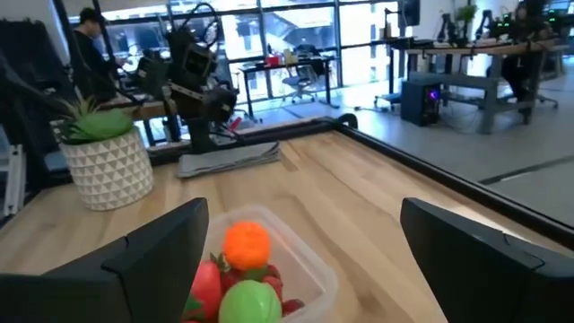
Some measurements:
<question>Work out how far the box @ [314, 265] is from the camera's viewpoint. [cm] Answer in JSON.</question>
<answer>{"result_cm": 34.0}</answer>
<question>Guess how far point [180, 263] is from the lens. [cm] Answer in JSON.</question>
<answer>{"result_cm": 8.2}</answer>
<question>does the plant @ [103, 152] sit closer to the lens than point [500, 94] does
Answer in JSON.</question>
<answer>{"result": true}</answer>
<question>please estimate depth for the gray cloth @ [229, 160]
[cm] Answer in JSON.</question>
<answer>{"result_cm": 66.1}</answer>
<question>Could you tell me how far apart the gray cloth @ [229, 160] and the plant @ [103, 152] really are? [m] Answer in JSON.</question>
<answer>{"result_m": 0.246}</answer>
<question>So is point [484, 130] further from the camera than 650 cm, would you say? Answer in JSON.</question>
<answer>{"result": false}</answer>
